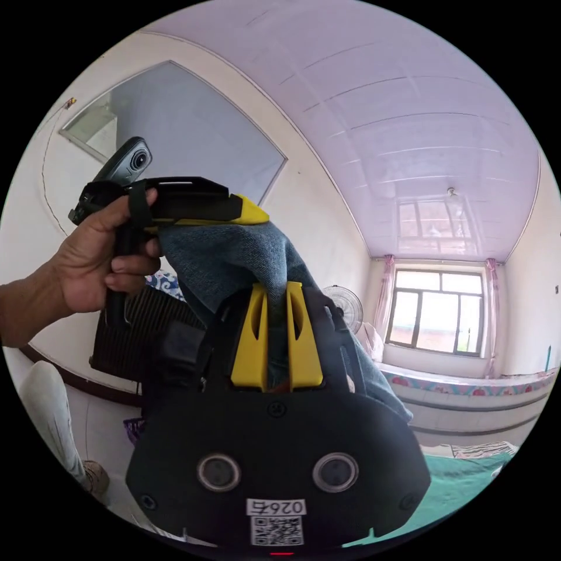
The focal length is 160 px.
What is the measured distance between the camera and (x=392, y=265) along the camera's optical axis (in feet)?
12.605

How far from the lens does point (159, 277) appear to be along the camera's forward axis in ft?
3.372

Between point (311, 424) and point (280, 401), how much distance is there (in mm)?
13

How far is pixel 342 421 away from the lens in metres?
0.040

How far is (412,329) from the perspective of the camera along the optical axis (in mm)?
3231

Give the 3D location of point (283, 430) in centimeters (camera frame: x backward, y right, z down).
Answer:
(-3.9, 0.0, 4.5)

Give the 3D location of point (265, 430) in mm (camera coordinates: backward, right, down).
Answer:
(-38, -5, 45)

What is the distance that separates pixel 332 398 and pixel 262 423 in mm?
25

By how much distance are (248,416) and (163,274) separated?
1351mm

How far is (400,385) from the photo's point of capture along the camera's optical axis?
1281mm

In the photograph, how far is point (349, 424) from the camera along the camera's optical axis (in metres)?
0.039

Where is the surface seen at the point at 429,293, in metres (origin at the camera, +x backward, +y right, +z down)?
(-3.166, 3.724, 0.240)

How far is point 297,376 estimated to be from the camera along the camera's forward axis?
0.061 meters

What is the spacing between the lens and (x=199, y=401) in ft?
0.148

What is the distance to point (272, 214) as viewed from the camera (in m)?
1.762
